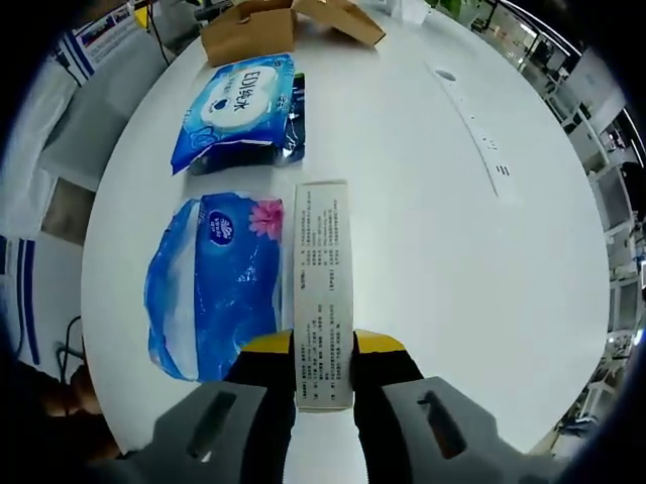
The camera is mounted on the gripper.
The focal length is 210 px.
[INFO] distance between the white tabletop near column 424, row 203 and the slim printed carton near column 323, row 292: 0.137m
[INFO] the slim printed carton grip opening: 0.026m
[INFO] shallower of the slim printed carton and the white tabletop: the slim printed carton
